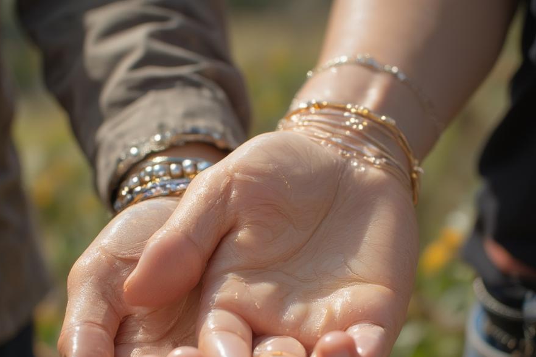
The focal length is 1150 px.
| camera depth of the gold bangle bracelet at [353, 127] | 50.3 cm |
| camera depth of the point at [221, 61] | 55.5 cm |
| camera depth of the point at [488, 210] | 53.1 cm |
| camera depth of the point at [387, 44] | 50.6 cm |
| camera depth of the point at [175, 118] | 52.0 cm |
